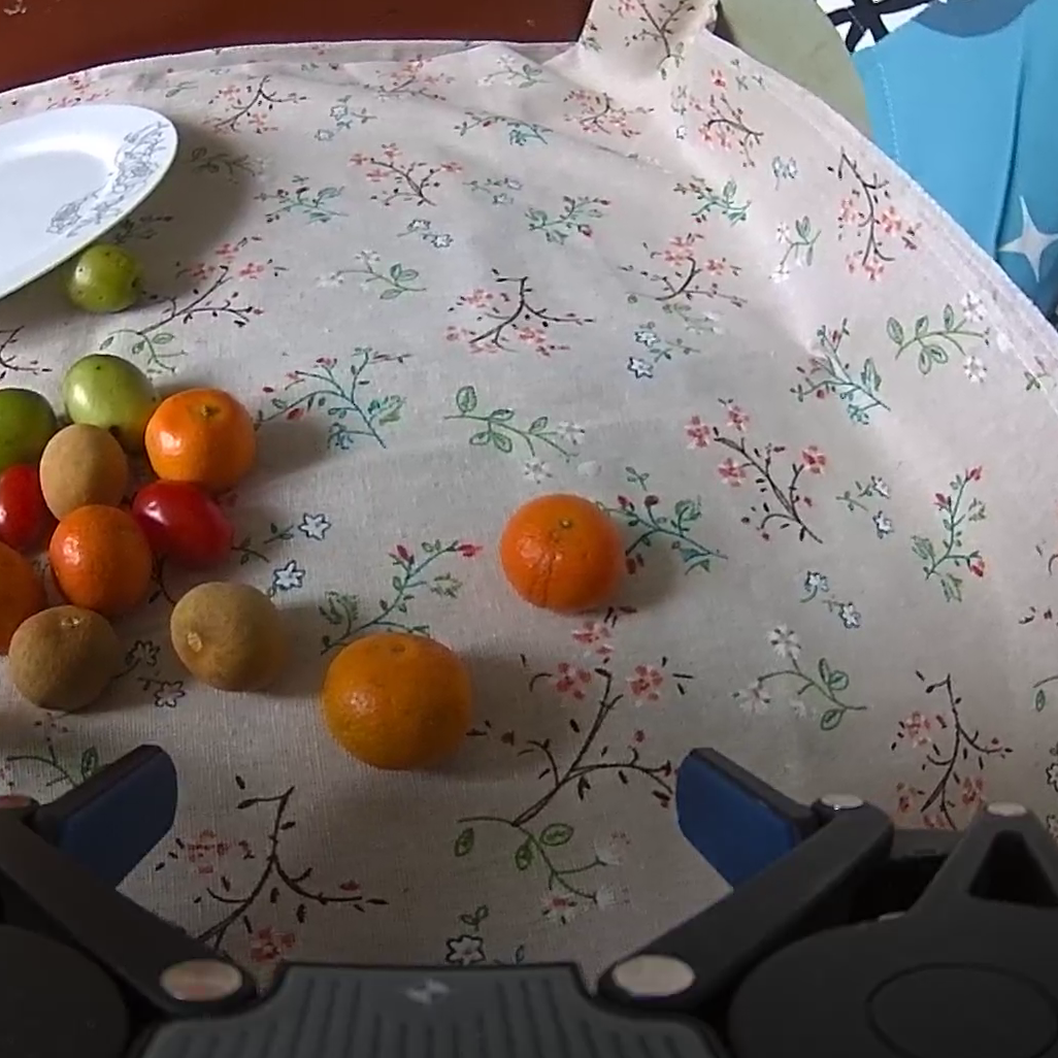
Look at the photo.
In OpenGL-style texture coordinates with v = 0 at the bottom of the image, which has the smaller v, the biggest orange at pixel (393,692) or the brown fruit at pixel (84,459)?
the biggest orange
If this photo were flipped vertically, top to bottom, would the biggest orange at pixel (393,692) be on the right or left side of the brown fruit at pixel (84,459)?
right
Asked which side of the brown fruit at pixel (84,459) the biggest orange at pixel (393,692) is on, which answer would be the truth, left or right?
right
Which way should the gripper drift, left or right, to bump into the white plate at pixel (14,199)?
left
